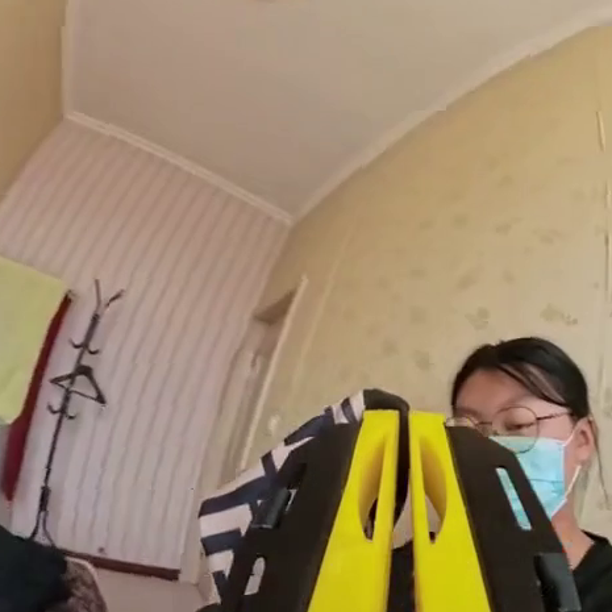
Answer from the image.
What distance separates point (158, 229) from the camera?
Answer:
Looks like 3.13 meters.
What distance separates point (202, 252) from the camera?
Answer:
Looks like 3.26 meters.
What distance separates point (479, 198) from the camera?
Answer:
Looks like 1.29 meters.
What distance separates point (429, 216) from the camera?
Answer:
Looks like 1.54 meters.
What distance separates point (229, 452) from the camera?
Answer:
Looks like 2.63 meters.
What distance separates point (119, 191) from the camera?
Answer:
Looks like 3.03 meters.
